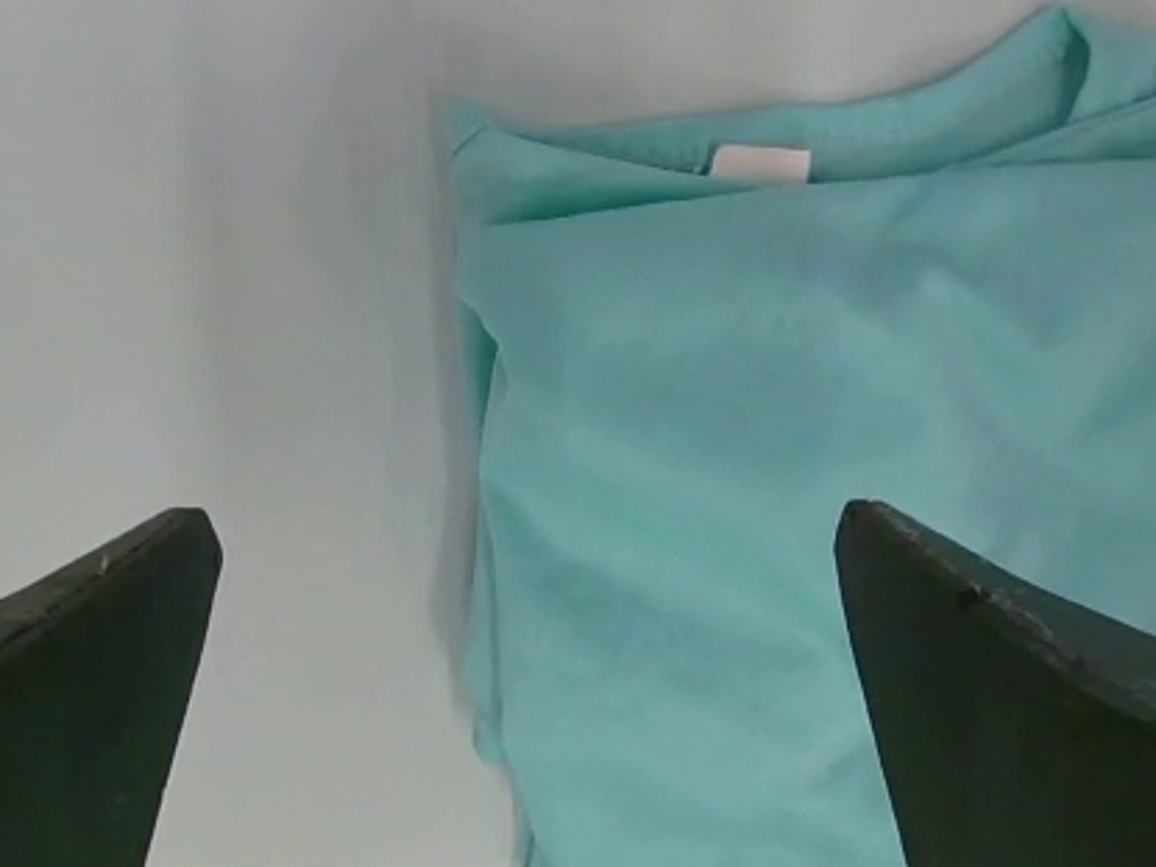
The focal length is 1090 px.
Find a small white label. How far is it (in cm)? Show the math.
Pixel: (736, 160)
Edges: (714, 161), (811, 168)
Size in the image = sqrt((811 - 714)**2 + (168 - 161)**2) = 97 px
Physical size ~ 2.5 cm
Depth = focal length * physical size / size in the image = 1090 * 2.5 / 97 = 28.1 cm
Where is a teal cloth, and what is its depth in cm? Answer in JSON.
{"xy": [1029, 319], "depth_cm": 26.8}
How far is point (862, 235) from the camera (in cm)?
26.6
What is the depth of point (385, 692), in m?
0.299
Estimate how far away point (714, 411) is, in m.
0.255
